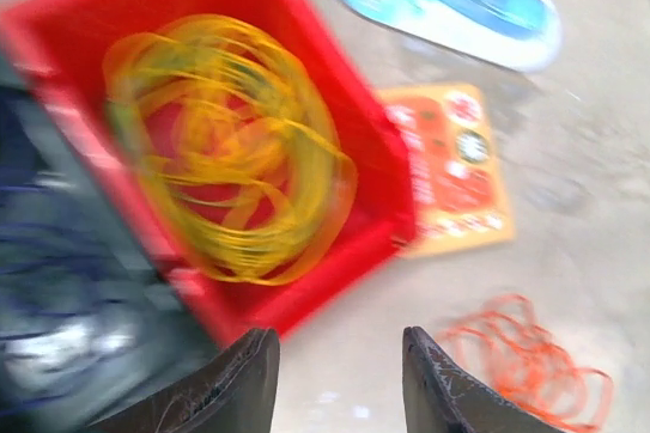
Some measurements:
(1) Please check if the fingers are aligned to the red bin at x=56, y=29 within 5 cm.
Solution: No
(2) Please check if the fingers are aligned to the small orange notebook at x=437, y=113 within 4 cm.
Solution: No
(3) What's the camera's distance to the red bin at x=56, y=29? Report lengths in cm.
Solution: 21 cm
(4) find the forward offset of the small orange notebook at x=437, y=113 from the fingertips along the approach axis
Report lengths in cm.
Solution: 20 cm
